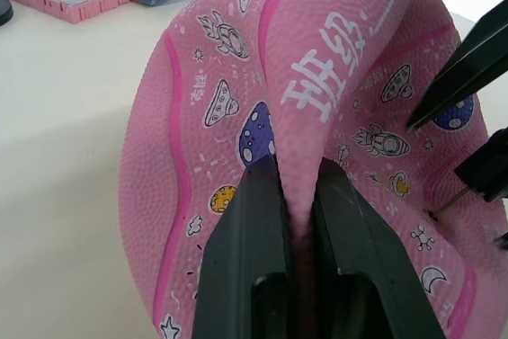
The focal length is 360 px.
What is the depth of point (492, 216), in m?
0.137
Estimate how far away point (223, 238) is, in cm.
6.3
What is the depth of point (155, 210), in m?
0.122
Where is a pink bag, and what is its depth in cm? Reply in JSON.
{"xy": [304, 57], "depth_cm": 7.5}
